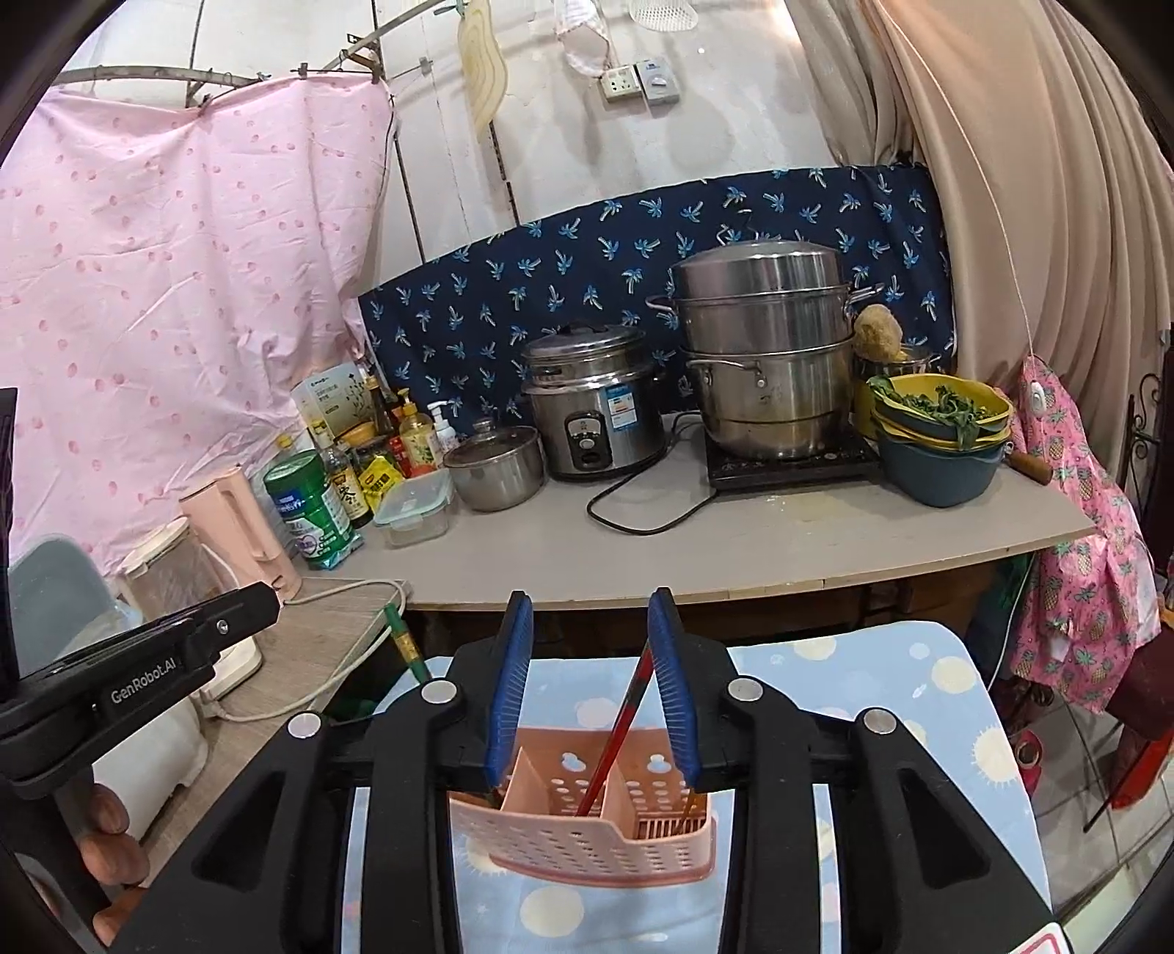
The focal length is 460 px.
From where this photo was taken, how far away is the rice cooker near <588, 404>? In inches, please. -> It's 30.1 in away.
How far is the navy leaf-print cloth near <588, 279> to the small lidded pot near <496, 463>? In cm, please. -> Roughly 46.6 cm in a straight line.
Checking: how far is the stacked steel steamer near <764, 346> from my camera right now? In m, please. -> 0.575 m, roughly.
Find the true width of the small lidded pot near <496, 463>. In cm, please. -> The small lidded pot near <496, 463>: about 17.6 cm.
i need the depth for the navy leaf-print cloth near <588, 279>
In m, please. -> Close to 0.925 m.
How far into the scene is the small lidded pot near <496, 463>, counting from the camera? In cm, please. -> That's 79.3 cm.
